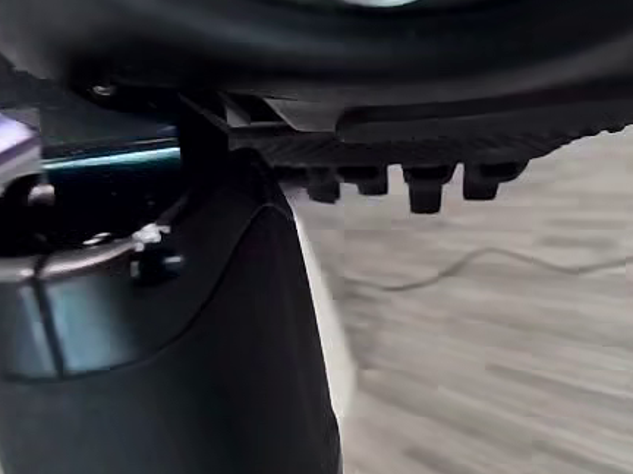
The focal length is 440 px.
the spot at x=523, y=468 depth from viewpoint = 75.2 cm
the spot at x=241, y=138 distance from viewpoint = 8.3 cm
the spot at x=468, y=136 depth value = 8.0 cm
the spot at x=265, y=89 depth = 6.2 cm
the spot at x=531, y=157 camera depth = 9.0 cm
